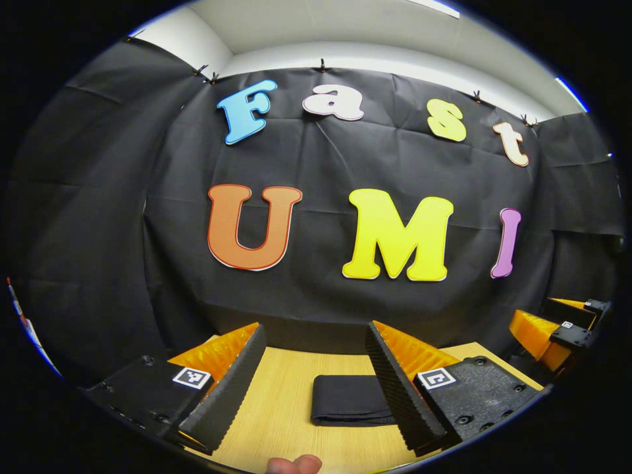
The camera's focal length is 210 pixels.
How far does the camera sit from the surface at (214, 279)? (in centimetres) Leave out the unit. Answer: 62.3
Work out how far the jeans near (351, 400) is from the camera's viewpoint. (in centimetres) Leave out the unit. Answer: 38.2
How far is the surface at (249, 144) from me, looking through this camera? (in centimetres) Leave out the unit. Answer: 64.5
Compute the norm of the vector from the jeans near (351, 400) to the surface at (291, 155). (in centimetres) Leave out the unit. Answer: 84.5
